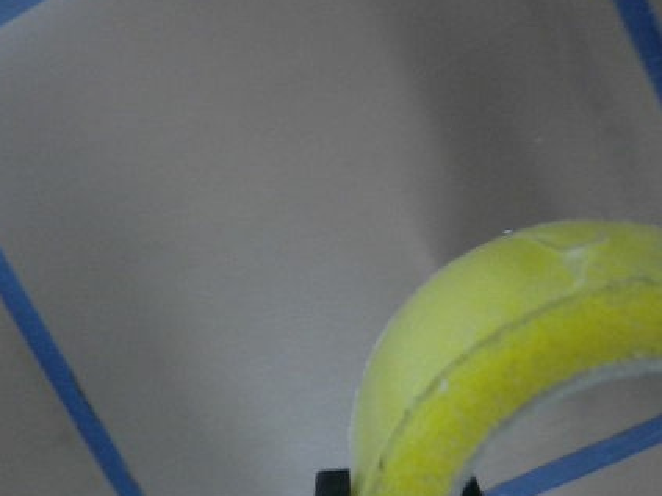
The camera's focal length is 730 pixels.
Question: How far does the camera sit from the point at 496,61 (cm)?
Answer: 24.5

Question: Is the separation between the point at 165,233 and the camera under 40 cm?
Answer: Yes

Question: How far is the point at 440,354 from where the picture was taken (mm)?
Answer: 133

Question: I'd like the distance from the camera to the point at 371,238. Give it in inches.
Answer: 10.2

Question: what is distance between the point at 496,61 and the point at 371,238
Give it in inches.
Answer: 2.9

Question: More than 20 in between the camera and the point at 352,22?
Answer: No

